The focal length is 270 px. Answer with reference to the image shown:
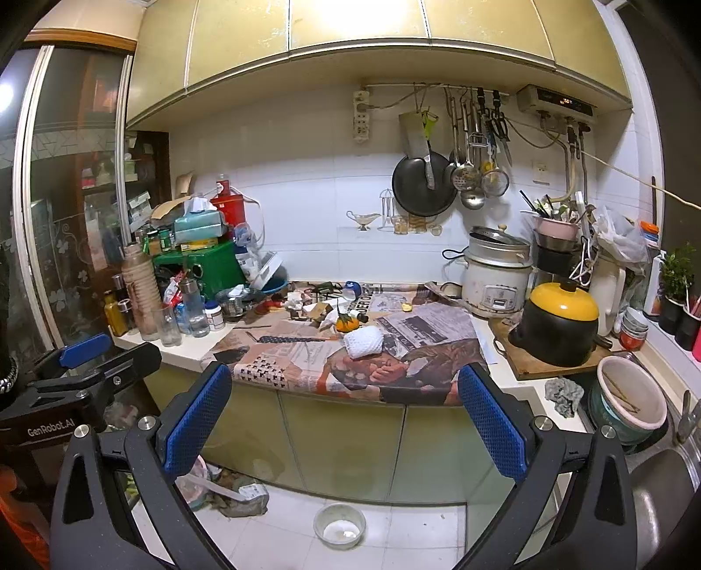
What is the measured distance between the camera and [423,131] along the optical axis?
2.467ft

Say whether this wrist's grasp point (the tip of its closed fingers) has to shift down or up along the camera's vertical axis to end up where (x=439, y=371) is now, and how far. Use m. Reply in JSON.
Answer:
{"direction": "down", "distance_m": 0.158}

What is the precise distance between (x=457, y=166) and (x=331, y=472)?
112.8cm

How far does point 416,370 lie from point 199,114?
127.4 centimetres

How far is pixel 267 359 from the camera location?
680 mm

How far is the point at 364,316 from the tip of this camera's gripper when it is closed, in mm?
723

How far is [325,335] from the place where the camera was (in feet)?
2.59

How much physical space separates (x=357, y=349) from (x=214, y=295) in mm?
560

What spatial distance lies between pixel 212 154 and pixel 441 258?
107.8cm

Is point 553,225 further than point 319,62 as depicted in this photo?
Yes

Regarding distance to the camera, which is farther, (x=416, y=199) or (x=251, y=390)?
(x=416, y=199)

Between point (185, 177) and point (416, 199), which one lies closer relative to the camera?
point (416, 199)

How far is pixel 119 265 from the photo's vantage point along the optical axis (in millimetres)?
882

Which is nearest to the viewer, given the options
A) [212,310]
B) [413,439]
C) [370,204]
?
[413,439]

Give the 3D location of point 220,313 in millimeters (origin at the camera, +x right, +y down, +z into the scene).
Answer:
(-405, 78, 830)

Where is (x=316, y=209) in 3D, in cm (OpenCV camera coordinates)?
(-10.2, -31.1, 101.8)

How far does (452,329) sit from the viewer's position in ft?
2.53

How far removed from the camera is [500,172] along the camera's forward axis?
2.450ft

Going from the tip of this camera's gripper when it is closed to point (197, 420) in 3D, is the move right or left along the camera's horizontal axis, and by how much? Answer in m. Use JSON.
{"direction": "left", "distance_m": 0.056}

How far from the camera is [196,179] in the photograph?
3.453 ft

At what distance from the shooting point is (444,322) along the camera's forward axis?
0.81 meters

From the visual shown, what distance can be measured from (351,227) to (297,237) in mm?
226

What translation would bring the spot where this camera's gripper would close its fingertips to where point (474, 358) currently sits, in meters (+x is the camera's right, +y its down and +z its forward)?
(0.340, 0.140, 0.496)

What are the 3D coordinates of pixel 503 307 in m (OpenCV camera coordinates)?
(0.507, 0.056, 0.743)

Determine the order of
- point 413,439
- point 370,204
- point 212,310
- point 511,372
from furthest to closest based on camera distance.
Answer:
point 370,204
point 212,310
point 413,439
point 511,372

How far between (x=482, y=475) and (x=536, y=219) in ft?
2.98

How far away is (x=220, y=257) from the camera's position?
2.974ft
